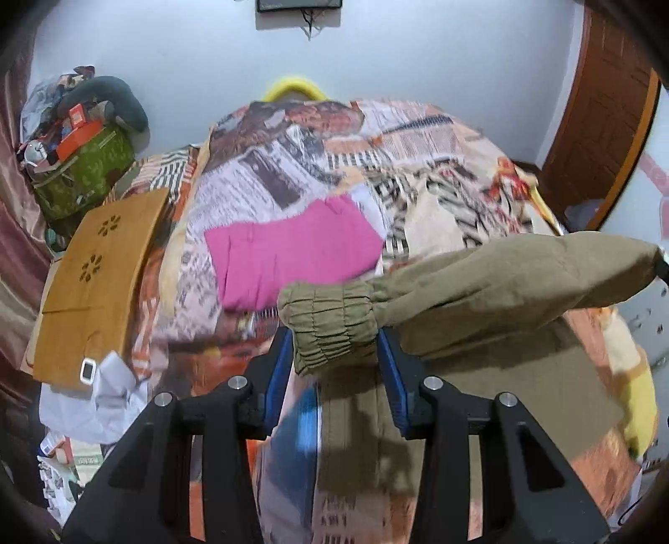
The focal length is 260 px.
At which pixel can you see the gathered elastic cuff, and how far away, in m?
(330, 322), 0.138 m

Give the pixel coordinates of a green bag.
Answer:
[84, 176]

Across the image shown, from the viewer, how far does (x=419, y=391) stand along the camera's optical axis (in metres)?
0.075

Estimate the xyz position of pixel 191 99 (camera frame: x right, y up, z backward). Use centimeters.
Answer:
(-77.9, 91.7, -99.8)

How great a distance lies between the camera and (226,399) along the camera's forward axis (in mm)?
68

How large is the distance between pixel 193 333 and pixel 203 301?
7.7cm

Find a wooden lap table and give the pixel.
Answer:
[96,275]

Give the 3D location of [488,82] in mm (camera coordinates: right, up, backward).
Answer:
(1023, 1253, -1145)

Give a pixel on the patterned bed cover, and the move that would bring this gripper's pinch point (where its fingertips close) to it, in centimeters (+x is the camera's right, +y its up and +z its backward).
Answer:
(292, 159), offset (-9.7, 28.2, -40.3)

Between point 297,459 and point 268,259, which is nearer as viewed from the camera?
point 297,459

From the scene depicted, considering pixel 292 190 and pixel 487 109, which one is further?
pixel 487 109

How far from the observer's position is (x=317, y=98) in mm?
1165

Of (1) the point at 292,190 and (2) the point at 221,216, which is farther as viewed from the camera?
(1) the point at 292,190

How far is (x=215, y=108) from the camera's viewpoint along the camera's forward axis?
1.085 meters

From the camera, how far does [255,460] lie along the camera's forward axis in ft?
0.590

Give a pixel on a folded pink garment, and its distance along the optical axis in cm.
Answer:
(292,250), 38.0 cm

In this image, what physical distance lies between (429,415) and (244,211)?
45.3cm

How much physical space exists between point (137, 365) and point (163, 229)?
0.345m

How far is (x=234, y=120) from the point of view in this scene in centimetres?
55.7

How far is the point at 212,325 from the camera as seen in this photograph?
0.292m

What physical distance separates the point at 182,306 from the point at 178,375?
0.092 metres

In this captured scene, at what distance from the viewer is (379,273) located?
1.070 ft
